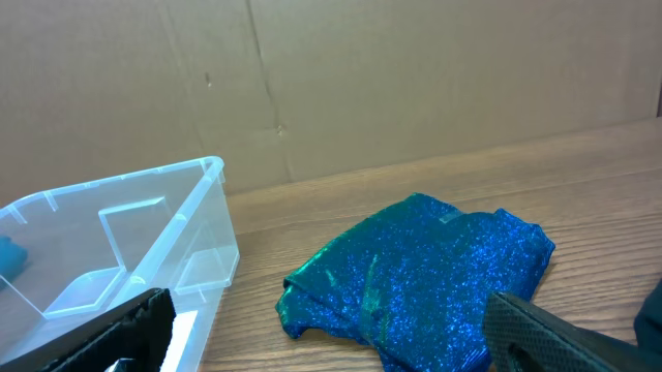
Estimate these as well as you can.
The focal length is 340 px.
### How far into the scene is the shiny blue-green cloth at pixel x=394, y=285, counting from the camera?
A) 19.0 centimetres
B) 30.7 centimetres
B

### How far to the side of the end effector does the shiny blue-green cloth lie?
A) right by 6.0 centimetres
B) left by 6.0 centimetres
A

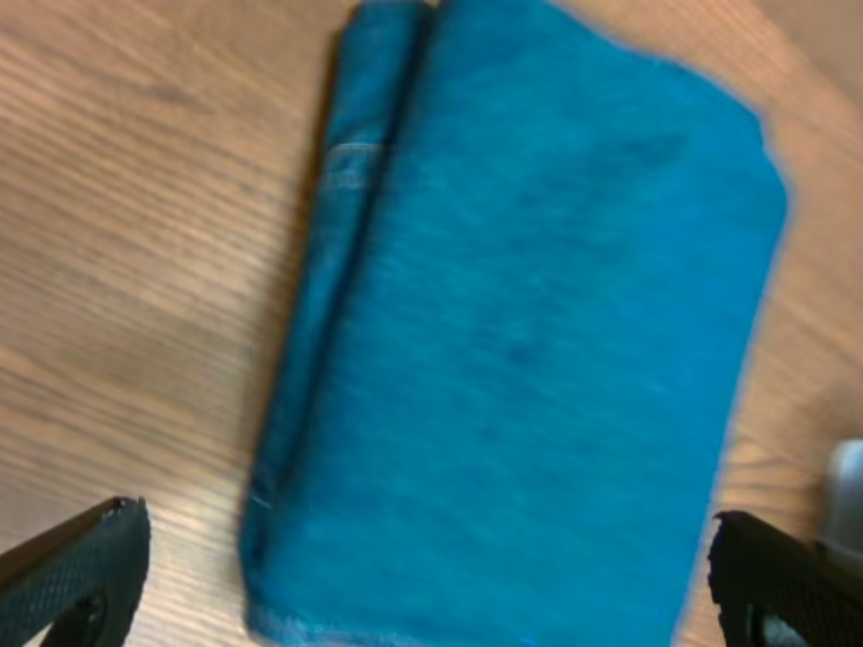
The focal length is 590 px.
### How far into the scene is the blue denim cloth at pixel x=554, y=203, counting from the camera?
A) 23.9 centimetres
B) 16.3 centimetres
A

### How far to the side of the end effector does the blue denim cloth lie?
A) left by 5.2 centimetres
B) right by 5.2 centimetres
B

